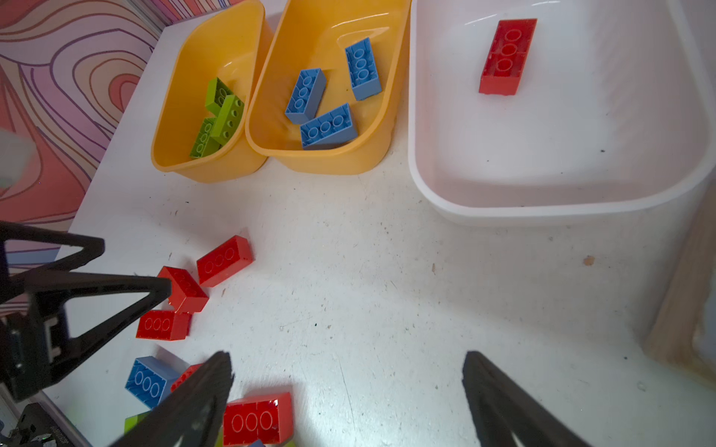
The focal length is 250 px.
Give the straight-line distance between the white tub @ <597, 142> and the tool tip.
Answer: About 25.9 centimetres.
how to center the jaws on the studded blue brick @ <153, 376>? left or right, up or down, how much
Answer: Left by 21.8 centimetres; down by 19.2 centimetres.
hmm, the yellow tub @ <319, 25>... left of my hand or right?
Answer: Left.
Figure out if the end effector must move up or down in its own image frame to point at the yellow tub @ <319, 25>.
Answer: Up.
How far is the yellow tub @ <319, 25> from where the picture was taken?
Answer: About 35.2 centimetres.
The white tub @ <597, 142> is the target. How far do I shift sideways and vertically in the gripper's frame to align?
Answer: Right by 20.9 centimetres; up by 5.0 centimetres.
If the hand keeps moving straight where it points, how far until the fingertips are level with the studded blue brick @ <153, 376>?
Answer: About 12.3 centimetres.
